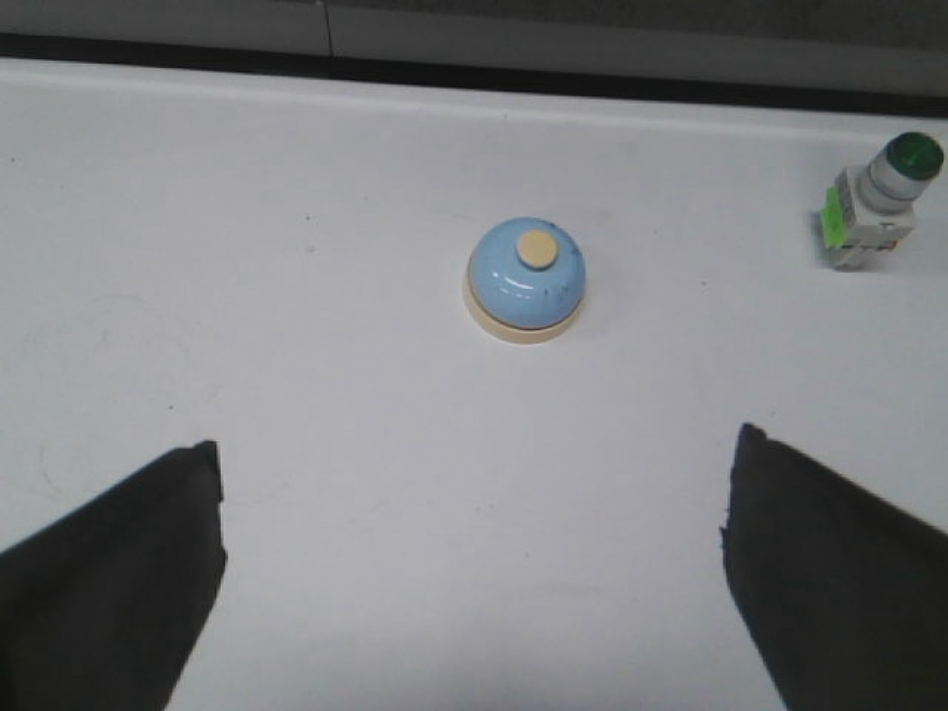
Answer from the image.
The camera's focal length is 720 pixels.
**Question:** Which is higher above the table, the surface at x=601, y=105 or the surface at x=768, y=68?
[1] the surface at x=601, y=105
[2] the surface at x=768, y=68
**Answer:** 2

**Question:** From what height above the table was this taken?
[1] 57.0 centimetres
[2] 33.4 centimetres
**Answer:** 2

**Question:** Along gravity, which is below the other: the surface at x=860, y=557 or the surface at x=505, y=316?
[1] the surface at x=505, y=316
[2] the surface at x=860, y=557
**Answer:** 1

